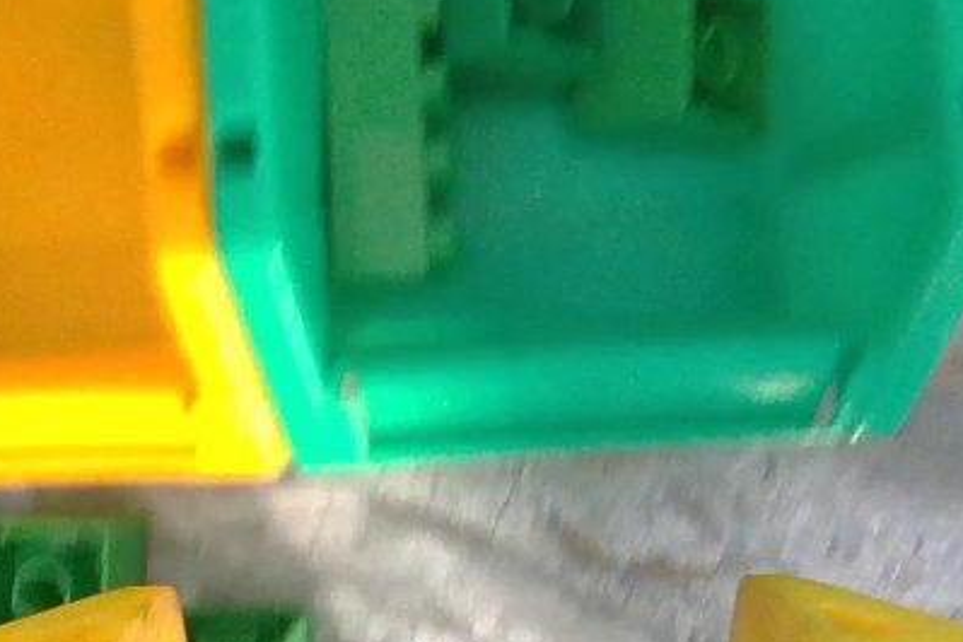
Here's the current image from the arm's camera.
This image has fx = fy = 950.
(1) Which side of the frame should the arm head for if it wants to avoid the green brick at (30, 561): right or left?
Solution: right
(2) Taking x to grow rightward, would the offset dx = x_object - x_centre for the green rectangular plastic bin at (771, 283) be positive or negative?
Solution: positive
